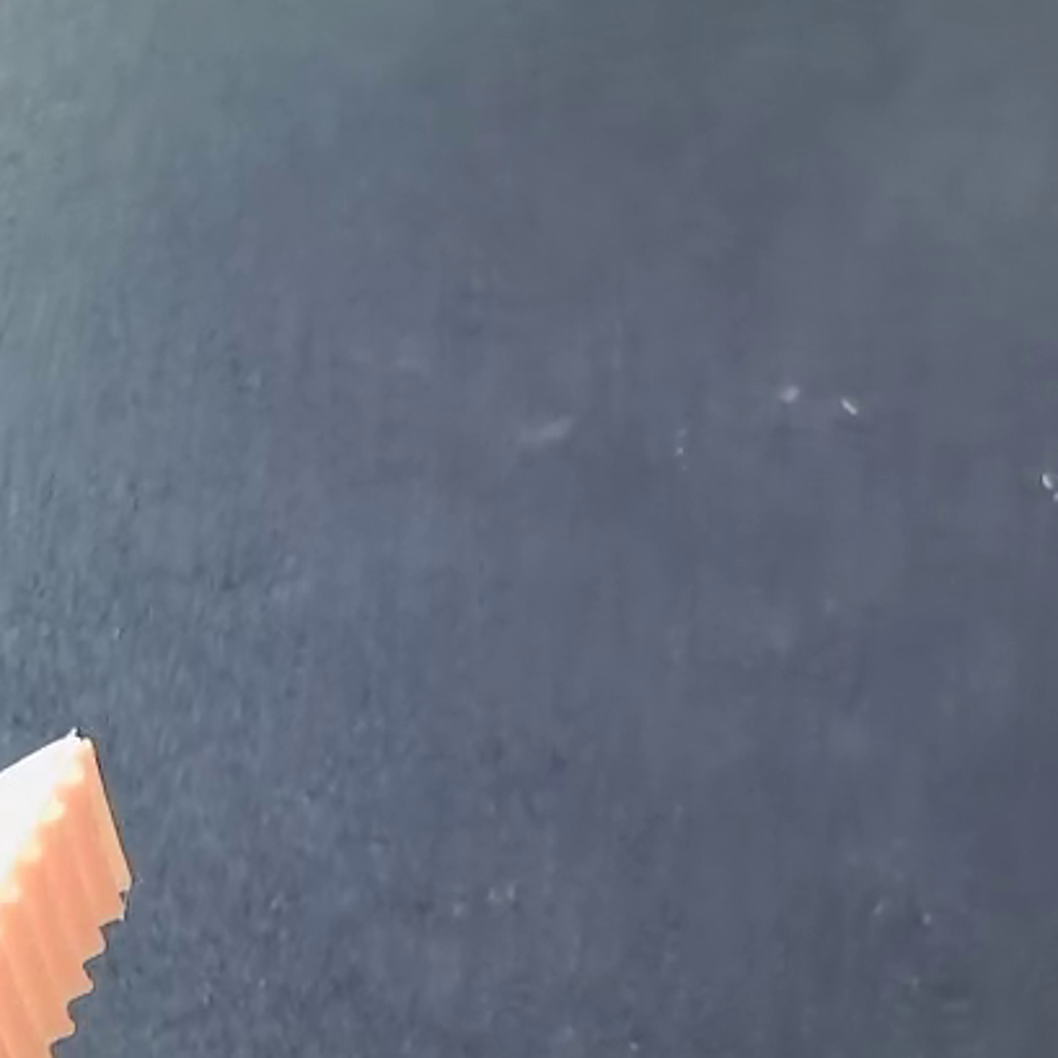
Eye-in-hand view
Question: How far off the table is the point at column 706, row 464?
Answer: 0.0 cm.

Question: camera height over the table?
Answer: 33.8 cm.

